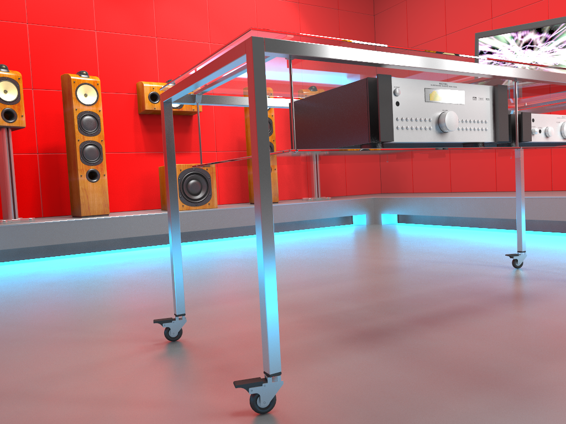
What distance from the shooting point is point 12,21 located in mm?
3720

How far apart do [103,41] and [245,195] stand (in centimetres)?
182

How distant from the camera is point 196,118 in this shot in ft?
14.7

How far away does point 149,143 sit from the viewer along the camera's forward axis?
14.0ft

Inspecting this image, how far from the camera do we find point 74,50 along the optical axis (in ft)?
12.9

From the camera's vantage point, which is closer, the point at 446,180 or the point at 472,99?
the point at 472,99

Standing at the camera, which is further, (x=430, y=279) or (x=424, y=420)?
(x=430, y=279)

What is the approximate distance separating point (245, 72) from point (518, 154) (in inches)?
40.4

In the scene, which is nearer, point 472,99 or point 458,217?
point 472,99

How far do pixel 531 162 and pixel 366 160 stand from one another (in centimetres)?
307

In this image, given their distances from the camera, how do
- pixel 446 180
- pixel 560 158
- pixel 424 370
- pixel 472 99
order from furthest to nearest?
1. pixel 446 180
2. pixel 560 158
3. pixel 472 99
4. pixel 424 370

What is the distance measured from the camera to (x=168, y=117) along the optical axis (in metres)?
1.31

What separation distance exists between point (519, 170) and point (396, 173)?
3313 millimetres

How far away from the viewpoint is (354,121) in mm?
1110

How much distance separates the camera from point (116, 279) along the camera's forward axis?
2350 mm

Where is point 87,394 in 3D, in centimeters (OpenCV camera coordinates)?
(-41, 38, 102)

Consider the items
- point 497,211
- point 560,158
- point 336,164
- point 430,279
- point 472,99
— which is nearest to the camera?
point 472,99

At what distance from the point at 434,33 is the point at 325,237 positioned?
2.52 metres

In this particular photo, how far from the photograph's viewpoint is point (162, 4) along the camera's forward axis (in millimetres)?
4293

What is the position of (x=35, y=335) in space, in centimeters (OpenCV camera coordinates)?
(-74, 37, 148)

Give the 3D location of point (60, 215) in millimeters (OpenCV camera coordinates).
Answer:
(-1779, 29, 3920)

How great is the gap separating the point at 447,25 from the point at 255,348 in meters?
4.32

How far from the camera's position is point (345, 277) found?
2.11 meters
